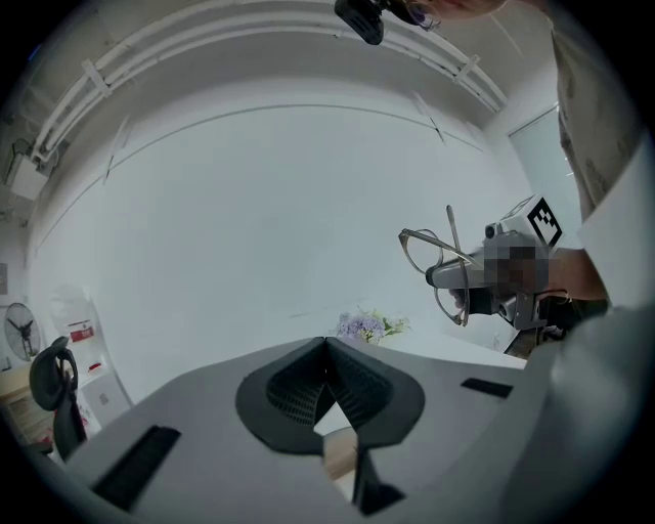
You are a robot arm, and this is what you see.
Figure out whether the surface at (342, 290) or the surface at (420, 144) is nearer the camera.
surface at (342, 290)
Need to know the nearer one: the surface at (389, 261) or the surface at (362, 328).
surface at (362, 328)
Is the gap between the camera and the surface at (215, 310) smaller than 40 inches? Answer yes or no.
Yes
Say which is nearer to the lens: the surface at (267, 145) or the surface at (383, 133).
surface at (267, 145)
Find the real distance, not the image one, between the surface at (342, 290) and the surface at (383, 133). Report lengths in inches. Roughly is fine.
36
what is distance between the surface at (389, 261) and the surface at (420, 144)
Report lengths in inches. Roughly is fine.
33
